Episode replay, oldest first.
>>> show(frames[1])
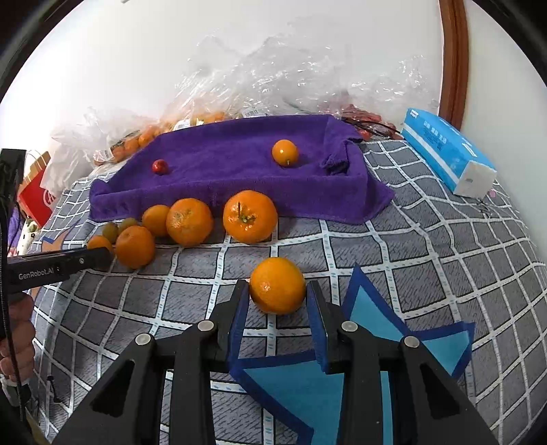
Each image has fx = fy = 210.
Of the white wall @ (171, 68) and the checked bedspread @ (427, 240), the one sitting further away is the white wall.
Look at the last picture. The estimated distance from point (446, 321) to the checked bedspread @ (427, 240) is 6.9 centimetres.
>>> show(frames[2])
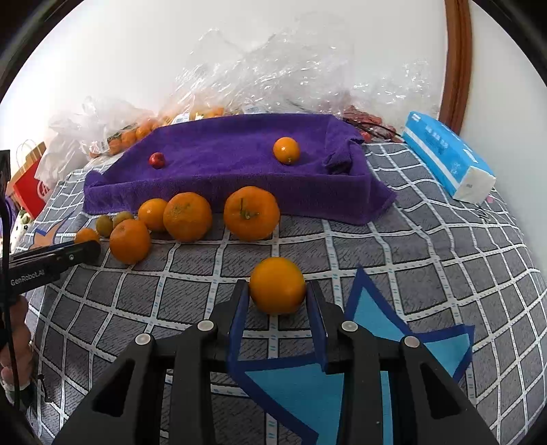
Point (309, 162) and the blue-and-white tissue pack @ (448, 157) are 18.7 centimetres apart.
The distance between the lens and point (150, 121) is 39.4 centimetres.
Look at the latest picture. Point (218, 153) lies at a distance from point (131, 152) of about 15.1 centimetres.
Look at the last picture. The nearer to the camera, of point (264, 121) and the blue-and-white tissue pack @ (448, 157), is the blue-and-white tissue pack @ (448, 157).
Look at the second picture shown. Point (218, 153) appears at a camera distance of 27.9 centimetres.
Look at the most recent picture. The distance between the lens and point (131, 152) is 26.1 centimetres.
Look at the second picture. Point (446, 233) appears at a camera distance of 15.0 centimetres.
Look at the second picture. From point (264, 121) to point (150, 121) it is 31.6 centimetres.
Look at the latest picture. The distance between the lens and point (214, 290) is 13.8 centimetres.
